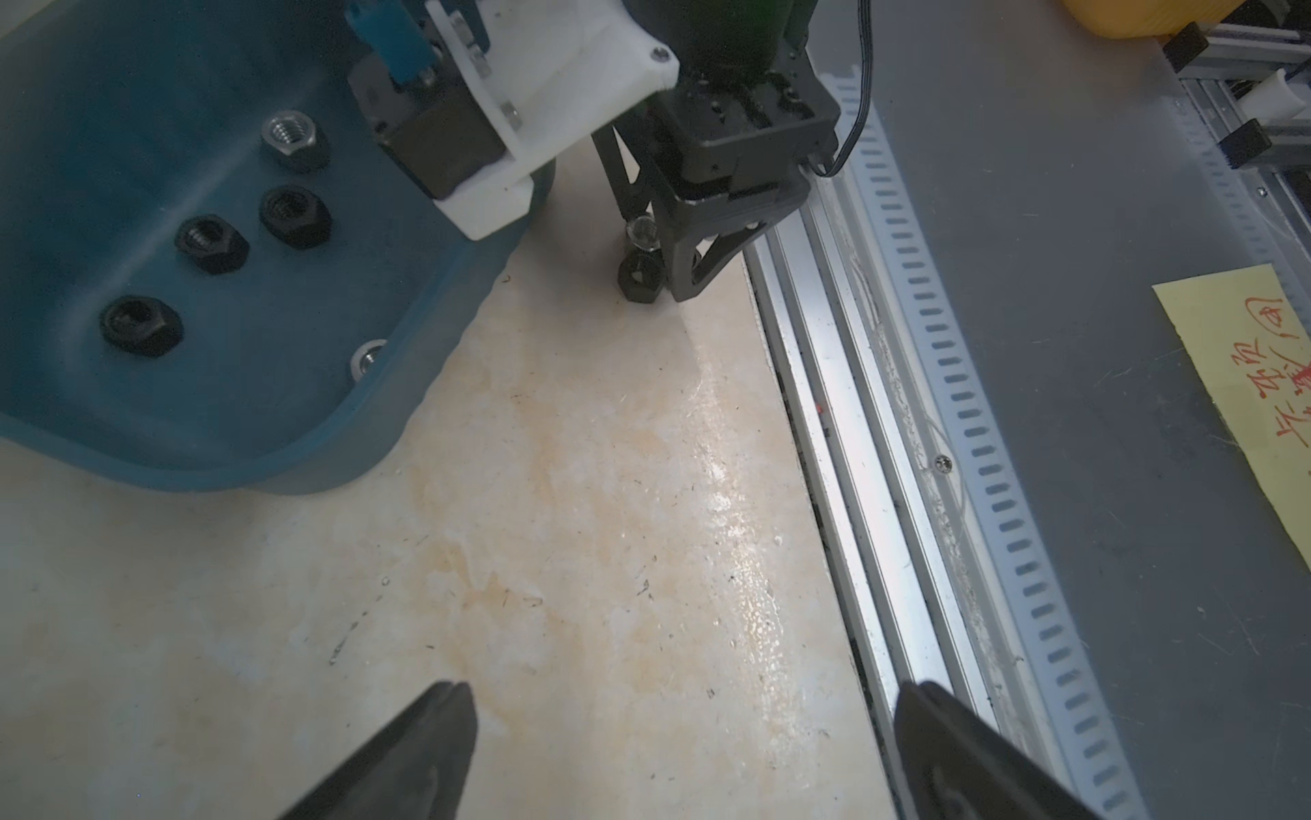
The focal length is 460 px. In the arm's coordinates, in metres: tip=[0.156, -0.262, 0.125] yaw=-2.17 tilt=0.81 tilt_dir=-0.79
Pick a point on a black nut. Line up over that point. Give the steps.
Black nut: pixel (293, 212)
Where the gripper would land: (621, 645)
Error right in the picture ≈ -0.163 m
Error up in the picture ≈ 0.184 m
Picture right, in the arm's axes = (cos(yaw), sin(yaw)) = (cos(-2.17), sin(-2.17)) = (-0.564, -0.826)
Picture up, in the arm's axes = (-sin(yaw), cos(yaw)) = (0.826, -0.564)
Move = error right × picture right + error up × picture up = -0.163 × (-0.564, -0.826) + 0.184 × (0.826, -0.564) = (0.244, 0.031) m
New position = tip + move = (0.156, -0.262) + (0.244, 0.031) = (0.400, -0.231) m
Distance to move = √(0.244² + 0.031²) = 0.246 m
Lined up to begin with (within 0.02 m)? 0.246 ≥ 0.02, so no
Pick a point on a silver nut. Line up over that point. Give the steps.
Silver nut: pixel (293, 134)
Where the gripper would land: (621, 645)
Error right in the picture ≈ -0.174 m
Error up in the picture ≈ 0.228 m
Picture right, in the arm's axes = (cos(yaw), sin(yaw)) = (cos(-2.17), sin(-2.17)) = (-0.564, -0.826)
Picture up, in the arm's axes = (-sin(yaw), cos(yaw)) = (0.826, -0.564)
Move = error right × picture right + error up × picture up = -0.174 × (-0.564, -0.826) + 0.228 × (0.826, -0.564) = (0.286, 0.015) m
New position = tip + move = (0.156, -0.262) + (0.286, 0.015) = (0.442, -0.247) m
Distance to move = √(0.286² + 0.015²) = 0.286 m
Lined up to begin with (within 0.02 m)? 0.286 ≥ 0.02, so no
